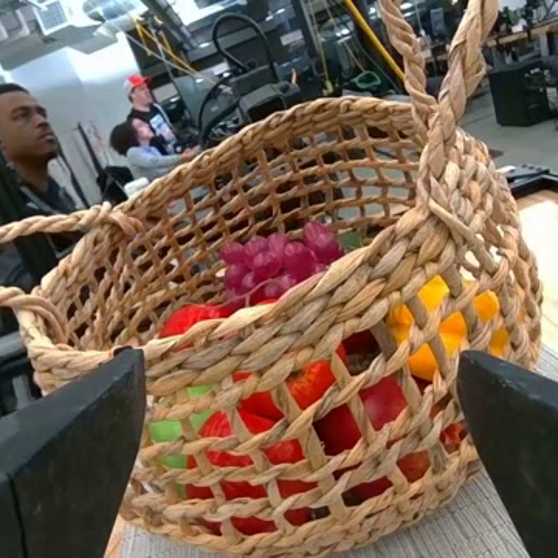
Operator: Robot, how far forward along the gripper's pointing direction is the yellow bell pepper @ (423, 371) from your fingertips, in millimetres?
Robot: It's 70 mm.
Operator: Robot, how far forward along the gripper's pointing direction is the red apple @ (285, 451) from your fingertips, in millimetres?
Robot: It's 59 mm.
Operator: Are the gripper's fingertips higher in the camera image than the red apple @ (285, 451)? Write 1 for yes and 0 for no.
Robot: 1.
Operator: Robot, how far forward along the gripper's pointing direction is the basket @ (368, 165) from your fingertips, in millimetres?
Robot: It's 321 mm.
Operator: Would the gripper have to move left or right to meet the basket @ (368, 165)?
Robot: Pretty sure it's right.
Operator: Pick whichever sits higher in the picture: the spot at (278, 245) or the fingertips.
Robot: The spot at (278, 245) is higher in the picture.
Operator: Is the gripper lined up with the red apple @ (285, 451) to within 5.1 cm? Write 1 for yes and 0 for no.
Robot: 0
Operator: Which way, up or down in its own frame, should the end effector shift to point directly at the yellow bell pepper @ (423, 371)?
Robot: Go down.
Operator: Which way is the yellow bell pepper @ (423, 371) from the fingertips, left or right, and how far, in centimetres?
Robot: 5 cm right.
